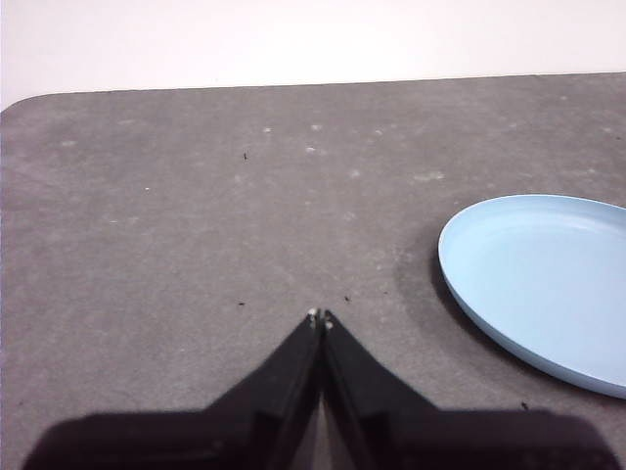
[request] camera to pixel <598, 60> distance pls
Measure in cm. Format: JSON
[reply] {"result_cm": 78.1}
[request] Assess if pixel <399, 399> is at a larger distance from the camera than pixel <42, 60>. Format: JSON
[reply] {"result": false}
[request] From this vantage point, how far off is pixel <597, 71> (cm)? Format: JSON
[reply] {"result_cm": 79.2}
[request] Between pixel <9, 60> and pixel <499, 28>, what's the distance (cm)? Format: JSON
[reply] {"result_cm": 76.3}
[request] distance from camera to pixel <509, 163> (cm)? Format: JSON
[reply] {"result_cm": 48.6}
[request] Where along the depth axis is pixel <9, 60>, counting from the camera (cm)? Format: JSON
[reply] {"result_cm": 66.1}
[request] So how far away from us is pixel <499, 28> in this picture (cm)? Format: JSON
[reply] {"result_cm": 73.0}
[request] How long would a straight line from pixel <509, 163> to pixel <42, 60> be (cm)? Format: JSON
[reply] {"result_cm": 67.4}
